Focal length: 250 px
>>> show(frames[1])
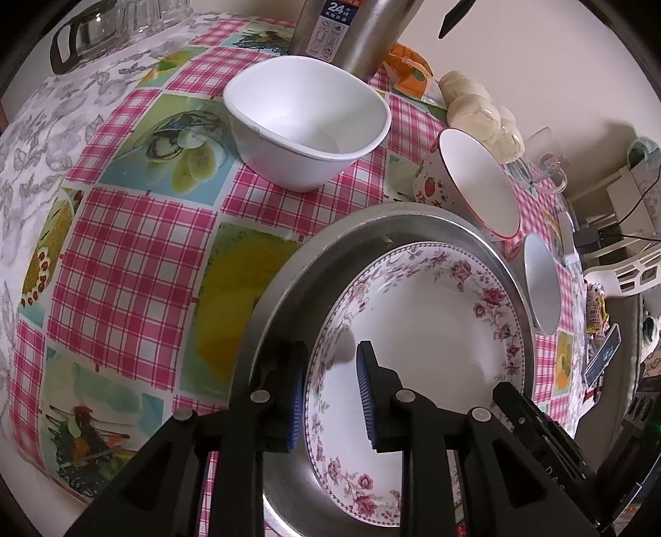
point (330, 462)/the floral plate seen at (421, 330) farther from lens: The floral plate seen at (421, 330)
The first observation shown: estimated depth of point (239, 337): 150 millimetres
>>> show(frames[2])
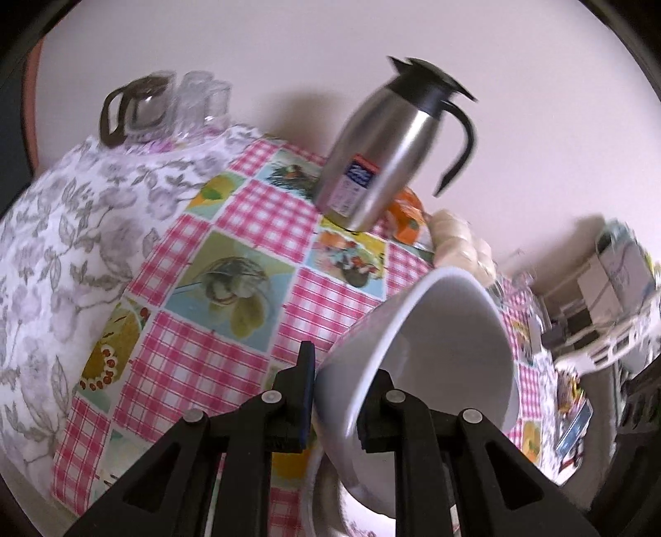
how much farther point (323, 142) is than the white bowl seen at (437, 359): 329 millimetres
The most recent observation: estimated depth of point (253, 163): 381 millimetres
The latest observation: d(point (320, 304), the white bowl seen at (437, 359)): 172 millimetres
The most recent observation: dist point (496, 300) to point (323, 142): 507 millimetres
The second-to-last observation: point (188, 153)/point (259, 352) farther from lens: Point (188, 153)
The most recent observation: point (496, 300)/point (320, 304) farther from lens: Point (496, 300)
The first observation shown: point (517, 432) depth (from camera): 114 millimetres
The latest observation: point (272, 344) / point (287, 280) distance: 81 millimetres
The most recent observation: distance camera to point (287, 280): 295 millimetres
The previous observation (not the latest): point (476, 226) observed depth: 167 millimetres
